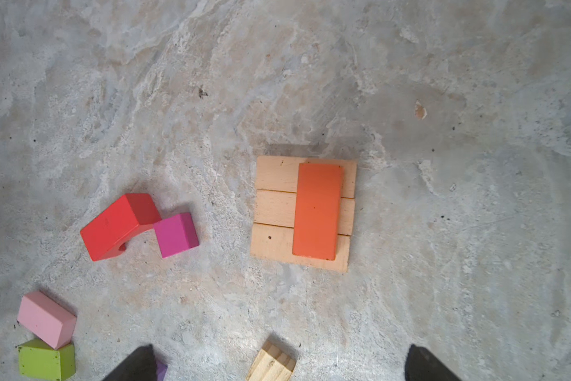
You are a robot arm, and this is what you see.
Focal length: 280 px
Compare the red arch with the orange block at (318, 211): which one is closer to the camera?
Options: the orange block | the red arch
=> the orange block
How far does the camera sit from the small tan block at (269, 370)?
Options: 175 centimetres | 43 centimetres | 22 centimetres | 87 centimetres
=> 22 centimetres
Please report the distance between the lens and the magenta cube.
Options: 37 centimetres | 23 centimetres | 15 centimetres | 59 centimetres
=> 23 centimetres
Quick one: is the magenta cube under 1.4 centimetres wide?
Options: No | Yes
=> No
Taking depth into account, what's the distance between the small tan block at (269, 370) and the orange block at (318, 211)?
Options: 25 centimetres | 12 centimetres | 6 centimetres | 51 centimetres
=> 12 centimetres
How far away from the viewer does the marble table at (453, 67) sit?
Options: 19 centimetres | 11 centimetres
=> 19 centimetres
